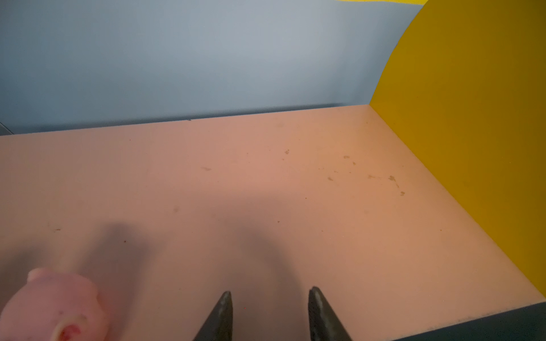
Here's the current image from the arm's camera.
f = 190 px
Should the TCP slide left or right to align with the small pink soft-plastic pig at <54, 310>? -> left
